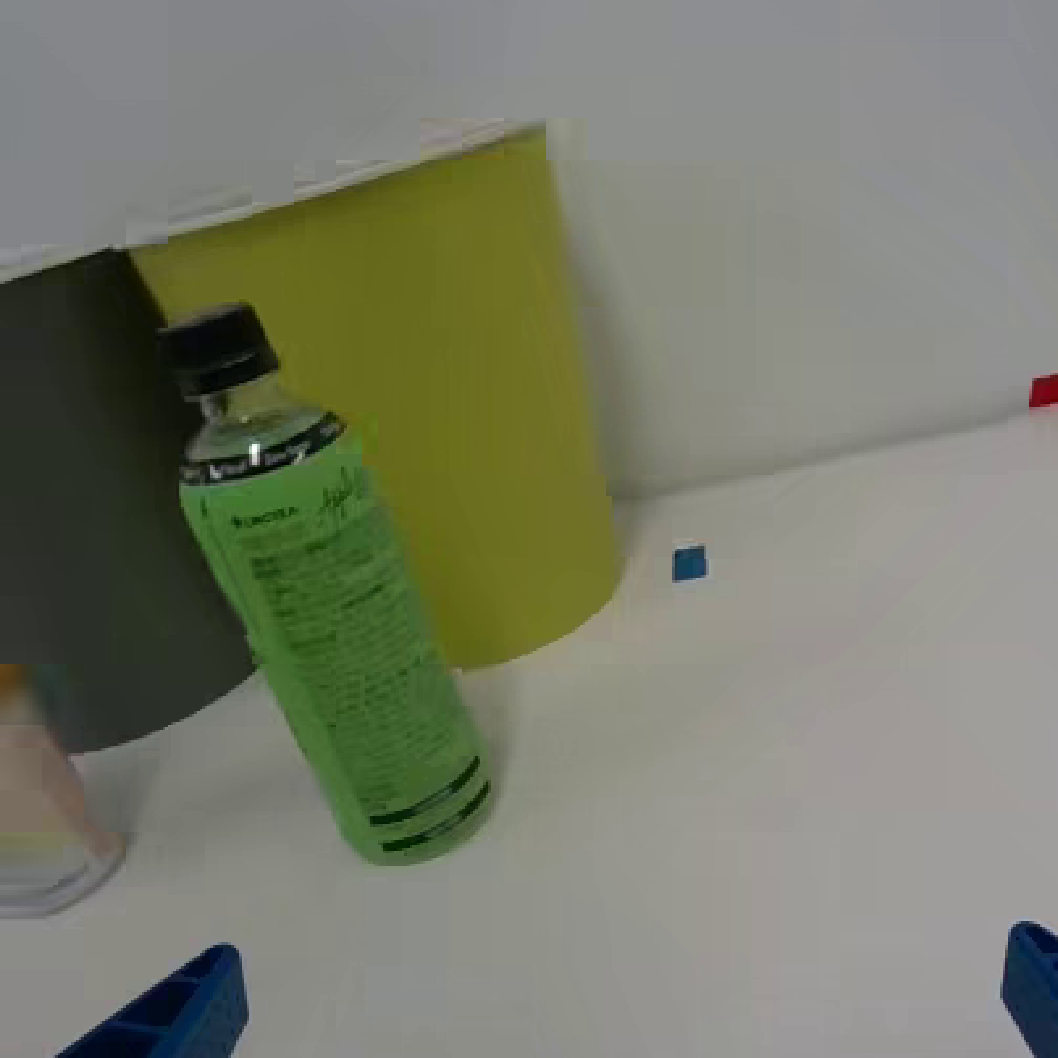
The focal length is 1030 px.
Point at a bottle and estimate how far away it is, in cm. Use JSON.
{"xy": [329, 613], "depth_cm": 34.3}
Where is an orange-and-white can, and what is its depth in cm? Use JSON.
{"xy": [40, 809], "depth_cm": 41.4}
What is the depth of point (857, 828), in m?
0.357
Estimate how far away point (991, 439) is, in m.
0.610
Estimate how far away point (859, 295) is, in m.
0.599
